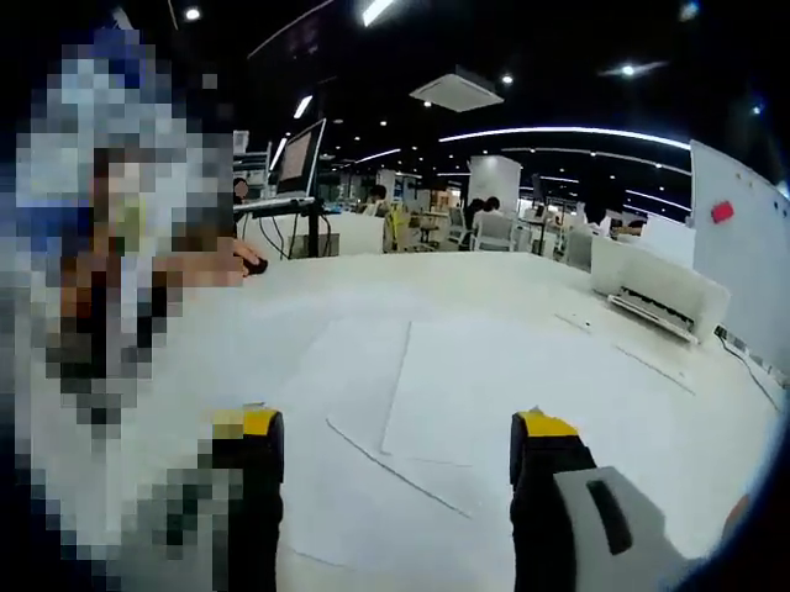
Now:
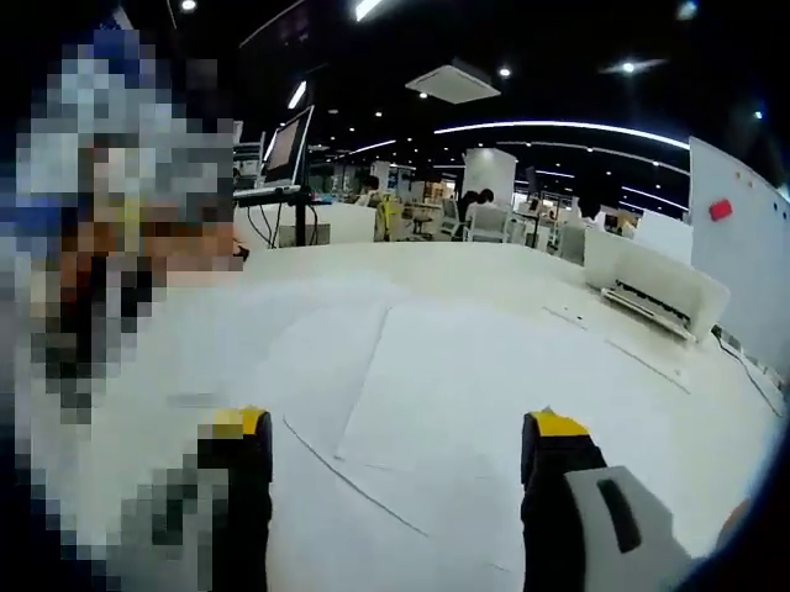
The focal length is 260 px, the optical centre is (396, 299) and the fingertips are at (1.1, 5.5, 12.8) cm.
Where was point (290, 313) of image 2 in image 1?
[311, 326]
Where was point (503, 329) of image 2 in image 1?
[517, 337]
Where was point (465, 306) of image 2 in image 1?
[481, 315]
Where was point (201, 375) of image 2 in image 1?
[239, 389]
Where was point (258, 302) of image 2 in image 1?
[282, 315]
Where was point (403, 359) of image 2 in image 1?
[427, 367]
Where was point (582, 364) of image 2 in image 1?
[590, 367]
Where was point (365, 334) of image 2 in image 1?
[386, 346]
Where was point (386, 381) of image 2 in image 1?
[416, 387]
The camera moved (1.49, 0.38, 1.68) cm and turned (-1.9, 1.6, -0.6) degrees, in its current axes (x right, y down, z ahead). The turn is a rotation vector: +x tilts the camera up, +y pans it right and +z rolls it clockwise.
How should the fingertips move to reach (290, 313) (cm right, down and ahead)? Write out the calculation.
Same point in image 1: (311, 326)
Lens distortion: too large to triangulate
Depth ≈ 27.3 cm
Right of the camera ≈ -11.8 cm
Down from the camera ≈ 1.6 cm
From the fingertips = (right, down, depth) − fingertips = (-11.8, 1.6, 27.3) − (1.1, 5.5, 12.8) = (-12.9, -3.9, 14.5) cm
Between the fingers? no
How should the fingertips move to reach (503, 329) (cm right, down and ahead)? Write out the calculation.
Same point in image 1: (517, 337)
Lens distortion: small
With the camera's turn undone = (517, 337) rotated by (1.9, -1.6, 0.6) degrees = (507, 329)
Parallax in x = 507 − 503 = 4 px, too small to triangulate
Depth ≈ 28.1 cm
Right of the camera ≈ 12.3 cm
Down from the camera ≈ 3.6 cm
From the fingertips = (right, down, depth) − fingertips = (12.3, 3.6, 28.1) − (1.1, 5.5, 12.8) = (11.2, -1.9, 15.3) cm
Between the fingers? no
